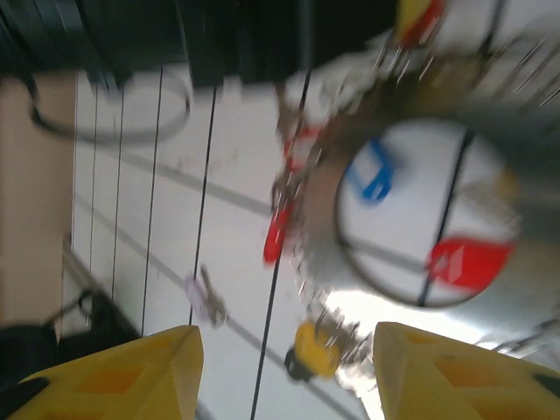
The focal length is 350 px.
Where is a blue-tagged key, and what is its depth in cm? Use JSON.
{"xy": [370, 170], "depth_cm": 18.3}
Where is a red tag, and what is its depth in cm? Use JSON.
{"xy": [467, 262], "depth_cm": 15.0}
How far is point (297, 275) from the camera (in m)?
0.225
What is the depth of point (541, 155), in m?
0.131
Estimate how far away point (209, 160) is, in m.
0.292
